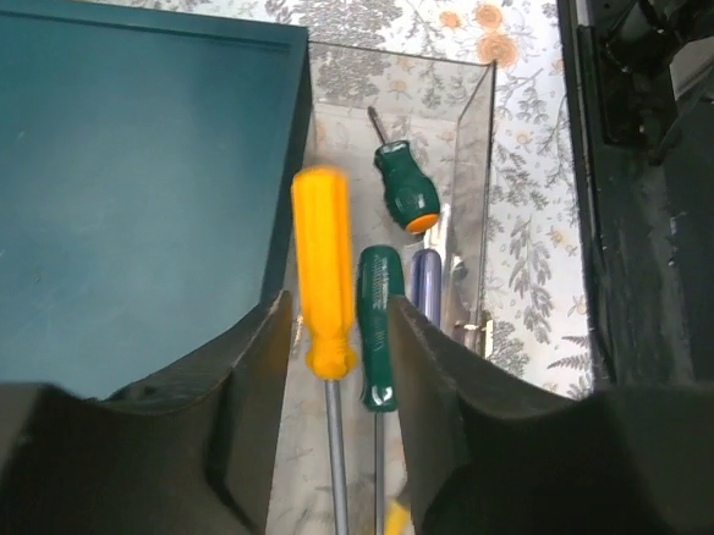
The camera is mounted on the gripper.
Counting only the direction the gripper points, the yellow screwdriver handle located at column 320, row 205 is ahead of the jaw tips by 0.7 inches.
